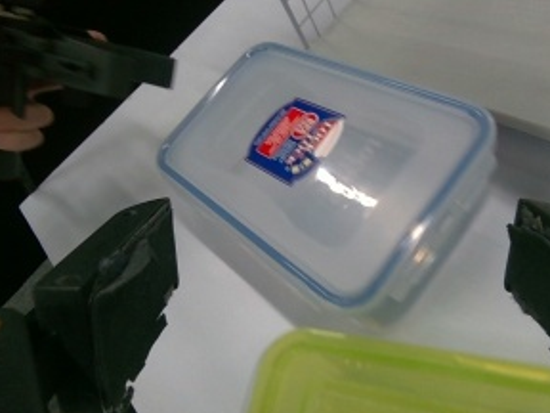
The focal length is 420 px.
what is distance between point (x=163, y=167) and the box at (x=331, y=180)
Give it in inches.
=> 5.1 inches
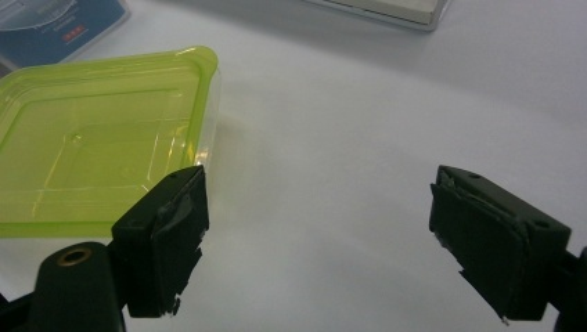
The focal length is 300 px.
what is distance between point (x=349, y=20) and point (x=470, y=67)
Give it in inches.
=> 3.8 inches
